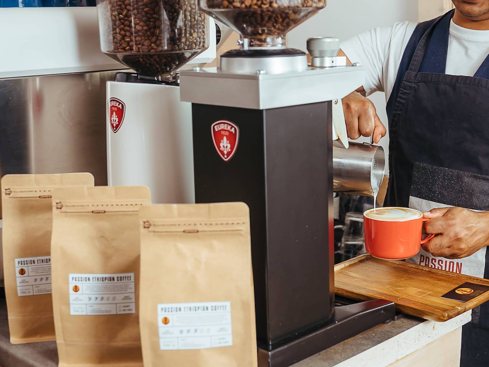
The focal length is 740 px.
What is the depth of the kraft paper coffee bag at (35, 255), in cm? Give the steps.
Opposite edges: (47, 174), (50, 340)
Physical size ≈ 22.2 cm
Size in the image = √((50 − 47)² + (340 − 174)²) = 166 px
Distance from the camera = focal length × physical size / size in the image = 740 × 22.2 / 166 = 99.0 cm
